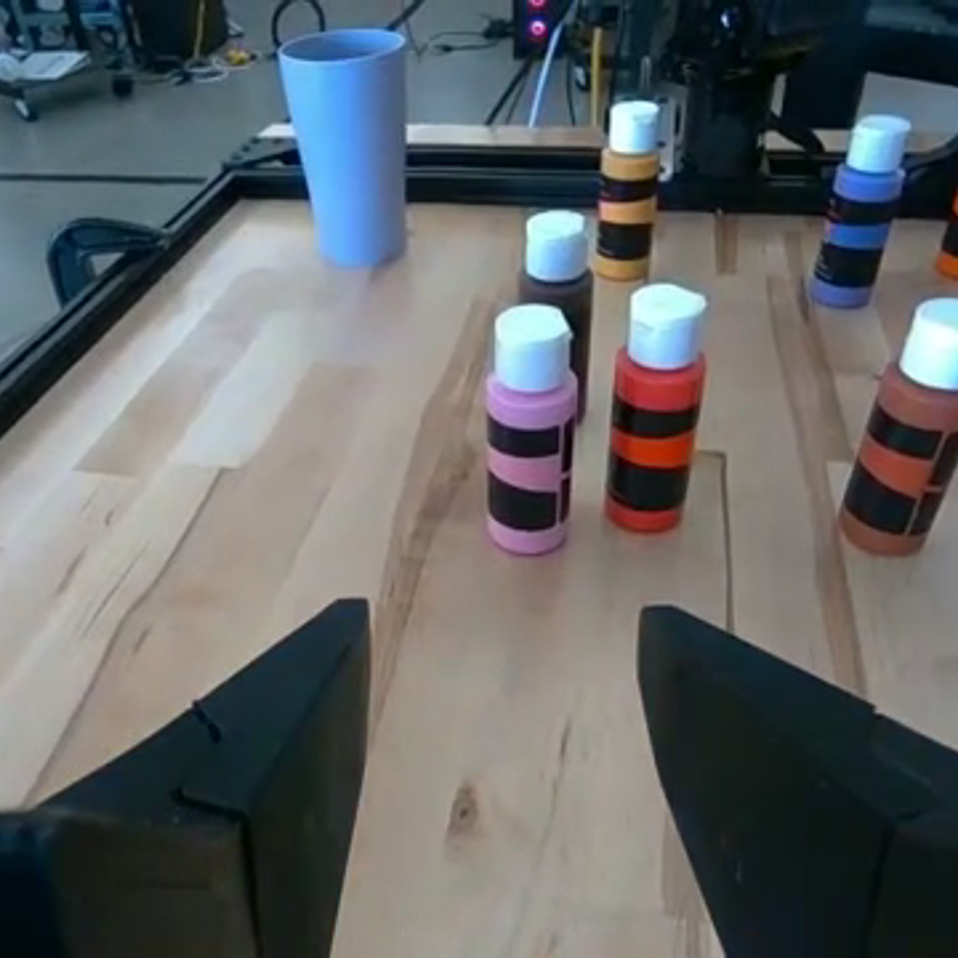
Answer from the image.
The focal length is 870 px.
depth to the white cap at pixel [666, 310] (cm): 31
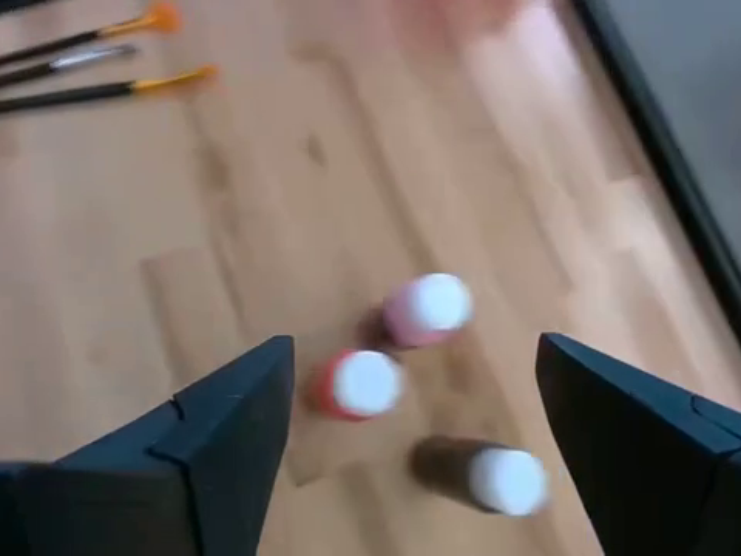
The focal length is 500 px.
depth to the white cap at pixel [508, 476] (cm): 22
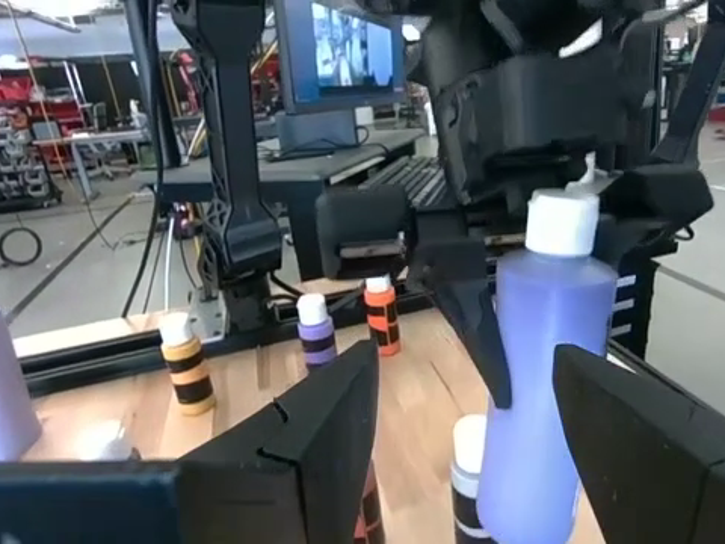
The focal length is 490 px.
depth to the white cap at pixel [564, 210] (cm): 19
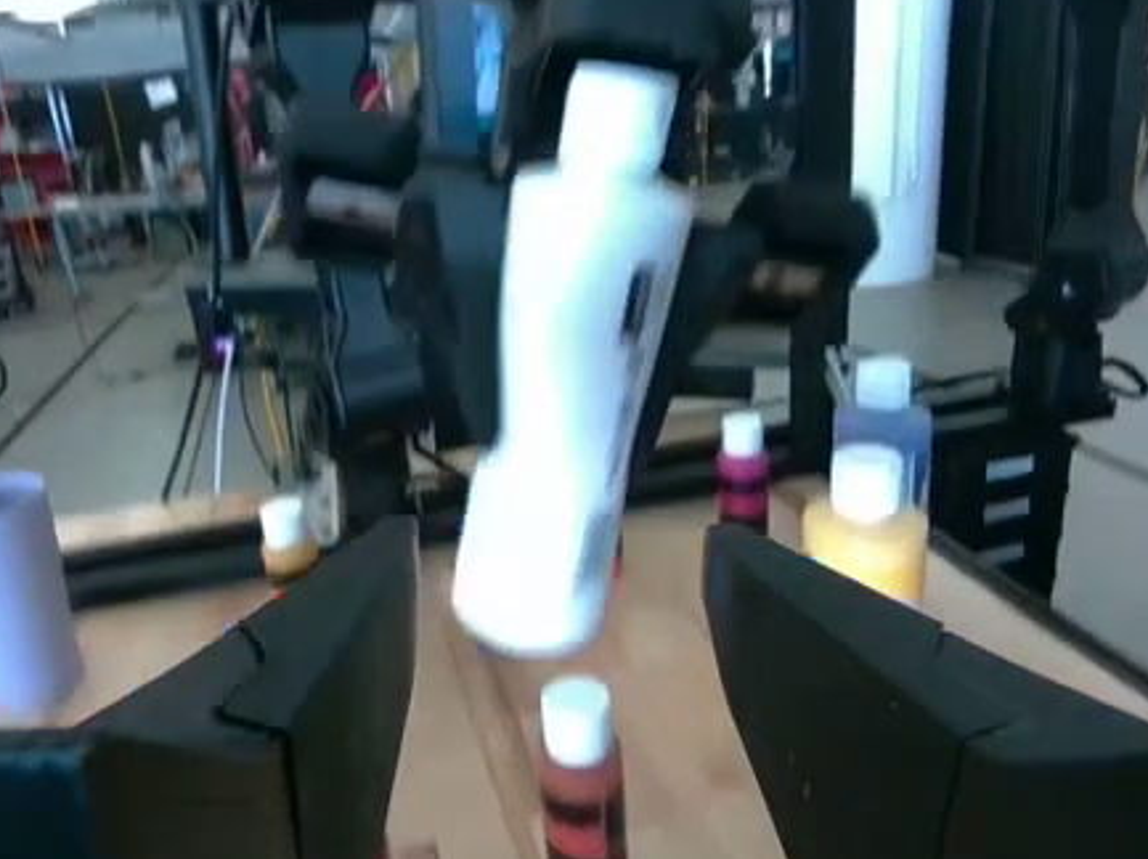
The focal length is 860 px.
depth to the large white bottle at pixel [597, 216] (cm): 22
